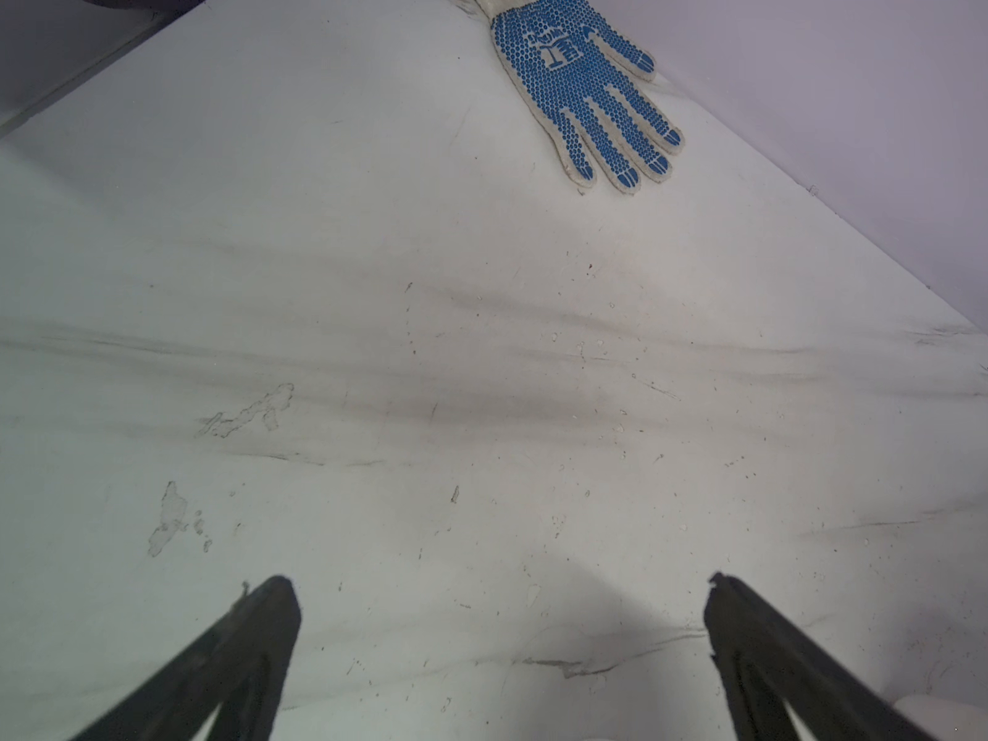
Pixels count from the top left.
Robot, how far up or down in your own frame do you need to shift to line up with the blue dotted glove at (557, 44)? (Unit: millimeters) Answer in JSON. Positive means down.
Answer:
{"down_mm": -154}
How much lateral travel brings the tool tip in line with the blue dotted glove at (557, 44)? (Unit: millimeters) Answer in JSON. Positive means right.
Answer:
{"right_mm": 41}
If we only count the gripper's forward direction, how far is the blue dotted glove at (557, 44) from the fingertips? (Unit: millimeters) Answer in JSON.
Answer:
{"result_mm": 358}
